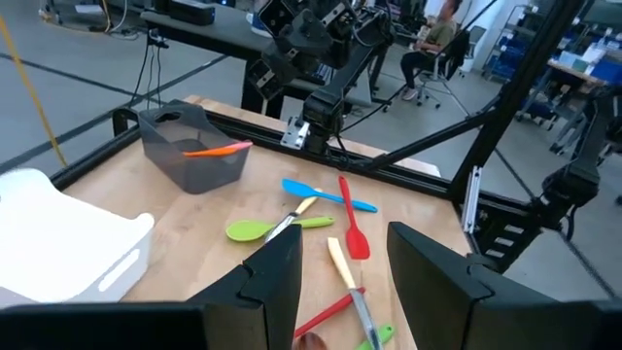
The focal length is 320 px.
Depth ordering question: the spot at pixel x=18, y=157 in front of the spot at pixel x=390, y=190 relative to the camera?
no

quick q: the spot at pixel x=95, y=15 farther from cam than the spot at pixel x=132, y=262?
yes

Report the point-to-point distance between the spot at pixel x=240, y=267 and the spot at pixel x=532, y=235. In cm, please. Digits only.
92.0

How far do you reckon the spot at pixel x=132, y=262 is from the spot at pixel x=18, y=157 in cm? Digits only.
209.4

